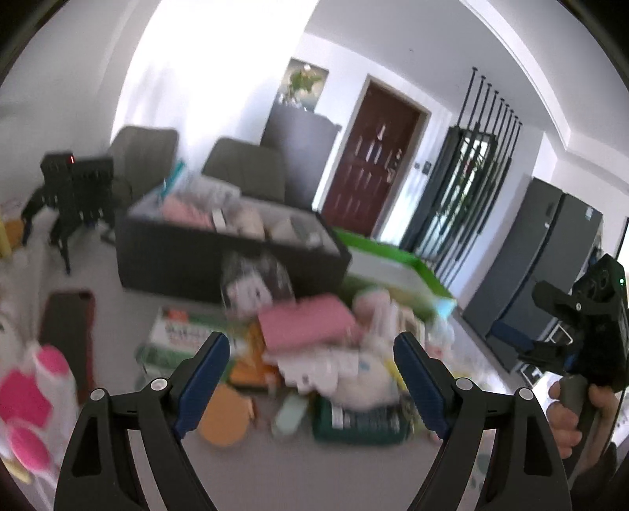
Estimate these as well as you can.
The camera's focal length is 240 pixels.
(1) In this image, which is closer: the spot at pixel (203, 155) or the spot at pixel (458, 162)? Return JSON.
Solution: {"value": "spot at pixel (203, 155)"}
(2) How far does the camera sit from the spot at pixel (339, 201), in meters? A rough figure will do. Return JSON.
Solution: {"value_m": 3.1}
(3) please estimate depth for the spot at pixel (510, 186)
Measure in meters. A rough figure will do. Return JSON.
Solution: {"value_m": 1.8}
